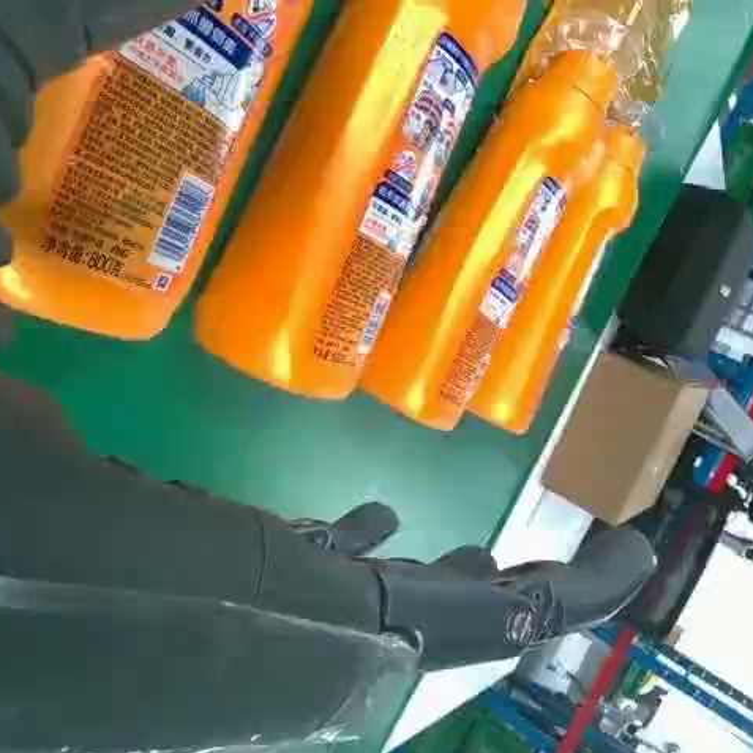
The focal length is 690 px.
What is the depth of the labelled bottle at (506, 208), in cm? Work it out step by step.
True span: about 27.0 cm
Edges: (399, 410), (590, 52)
Span in the image = sqrt((590 - 399)^2 + (410 - 52)^2) = 406 px
Depth = focal length * true span / span in the image = 690 * 27.0 / 406 = 45.9 cm
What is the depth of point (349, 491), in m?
0.541
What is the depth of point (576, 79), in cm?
45.1
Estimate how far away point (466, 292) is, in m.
0.426
